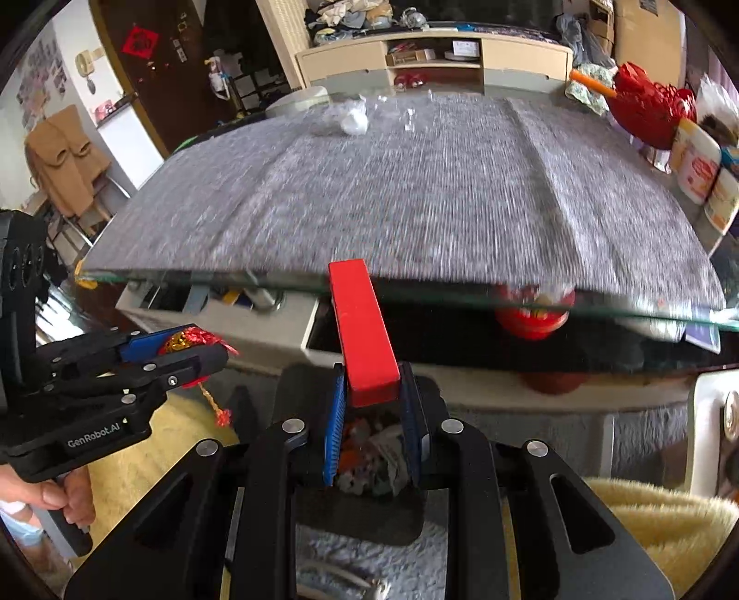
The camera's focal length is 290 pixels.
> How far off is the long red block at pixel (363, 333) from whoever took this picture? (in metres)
0.124 metres
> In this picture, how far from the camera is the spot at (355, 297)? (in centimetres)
14.0 centimetres
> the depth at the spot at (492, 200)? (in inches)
8.2 inches
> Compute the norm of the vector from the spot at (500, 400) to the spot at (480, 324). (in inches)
6.9 inches
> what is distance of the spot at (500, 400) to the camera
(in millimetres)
417 millimetres
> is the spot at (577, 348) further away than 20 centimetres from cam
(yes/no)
yes
